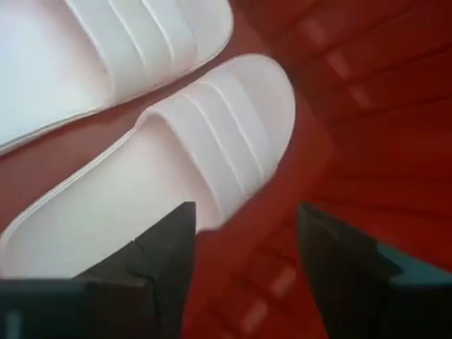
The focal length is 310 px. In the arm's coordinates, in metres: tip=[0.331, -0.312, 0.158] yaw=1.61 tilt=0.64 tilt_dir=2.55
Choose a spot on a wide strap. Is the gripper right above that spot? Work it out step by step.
Wide strap: at (138, 31)
Spot straight below the gripper: (158, 216)
Offset right in the image ≈ -0.030 m
Offset up in the image ≈ 0.120 m
Image right, in the arm's axes = (cos(yaw), sin(yaw)) = (cos(1.61), sin(1.61)) = (-0.039, 0.999)
Image up, in the arm's axes = (-sin(yaw), cos(yaw)) = (-0.999, -0.039)
Move = offset right × image right + offset up × image up = -0.030 × (-0.039, 0.999) + 0.120 × (-0.999, -0.039) = (-0.119, -0.035) m
New position = tip + move = (0.331, -0.312) + (-0.119, -0.035) = (0.212, -0.347) m
Distance to move = √((-0.119)² + (-0.035)²) = 0.124 m
Lined up (within 0.02 m)? 0.124 ≥ 0.02, so no
